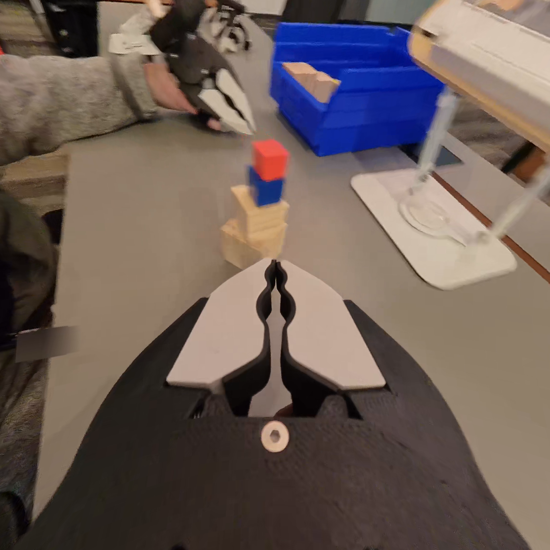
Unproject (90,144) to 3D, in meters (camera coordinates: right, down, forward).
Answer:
(-0.292, -0.207, 0.366)

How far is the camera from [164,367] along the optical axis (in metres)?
0.068

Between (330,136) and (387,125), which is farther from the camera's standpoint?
(387,125)

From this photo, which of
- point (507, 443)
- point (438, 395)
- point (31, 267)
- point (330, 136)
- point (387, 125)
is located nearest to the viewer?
point (438, 395)

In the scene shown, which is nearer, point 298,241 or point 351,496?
point 351,496

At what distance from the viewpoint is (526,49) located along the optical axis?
0.214m

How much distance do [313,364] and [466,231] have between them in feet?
1.304

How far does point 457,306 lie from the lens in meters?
0.280

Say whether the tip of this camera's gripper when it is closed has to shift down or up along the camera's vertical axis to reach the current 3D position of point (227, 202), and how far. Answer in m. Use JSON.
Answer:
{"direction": "up", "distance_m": 0.097}

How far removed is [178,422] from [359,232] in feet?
1.069

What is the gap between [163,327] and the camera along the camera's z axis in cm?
22.7

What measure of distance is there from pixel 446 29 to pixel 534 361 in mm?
386

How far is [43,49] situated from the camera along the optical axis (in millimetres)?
2297

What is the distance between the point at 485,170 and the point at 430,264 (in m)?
0.339

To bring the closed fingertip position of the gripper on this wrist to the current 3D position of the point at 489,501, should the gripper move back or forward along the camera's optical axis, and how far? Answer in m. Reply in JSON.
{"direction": "back", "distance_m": 0.100}

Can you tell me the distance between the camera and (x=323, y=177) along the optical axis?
39.3 centimetres

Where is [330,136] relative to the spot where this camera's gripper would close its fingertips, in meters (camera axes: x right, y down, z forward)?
(0.094, -0.227, 0.247)

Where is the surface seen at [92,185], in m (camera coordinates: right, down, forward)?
(-0.252, -0.124, 0.319)

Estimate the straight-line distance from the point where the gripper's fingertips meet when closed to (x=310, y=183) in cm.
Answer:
28.2

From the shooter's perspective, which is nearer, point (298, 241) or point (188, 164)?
point (298, 241)

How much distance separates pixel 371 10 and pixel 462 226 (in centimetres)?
600.7

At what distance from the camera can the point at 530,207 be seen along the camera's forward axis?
414 mm

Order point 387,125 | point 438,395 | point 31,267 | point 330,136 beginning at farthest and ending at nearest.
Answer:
point 387,125
point 330,136
point 31,267
point 438,395

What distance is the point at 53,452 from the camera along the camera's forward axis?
0.168m

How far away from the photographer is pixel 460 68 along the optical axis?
23.4cm

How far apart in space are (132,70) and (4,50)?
3507 millimetres

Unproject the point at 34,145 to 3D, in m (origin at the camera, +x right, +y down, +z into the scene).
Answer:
(-0.364, -0.196, 0.349)
